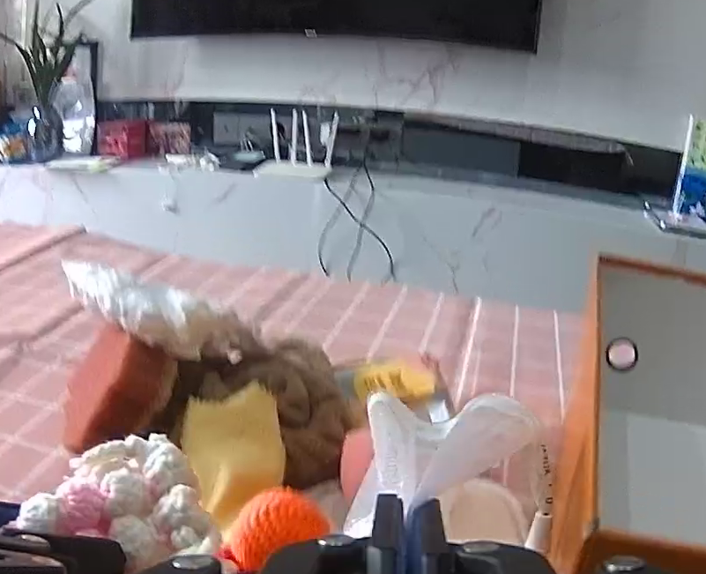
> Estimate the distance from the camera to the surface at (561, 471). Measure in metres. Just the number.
0.33
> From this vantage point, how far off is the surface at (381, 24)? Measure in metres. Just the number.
1.63
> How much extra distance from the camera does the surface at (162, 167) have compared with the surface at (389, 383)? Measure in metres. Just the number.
1.40
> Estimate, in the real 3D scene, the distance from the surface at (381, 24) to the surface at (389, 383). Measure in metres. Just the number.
1.43
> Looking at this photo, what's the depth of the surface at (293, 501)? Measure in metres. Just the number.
0.26
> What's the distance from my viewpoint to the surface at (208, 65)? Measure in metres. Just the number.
1.90
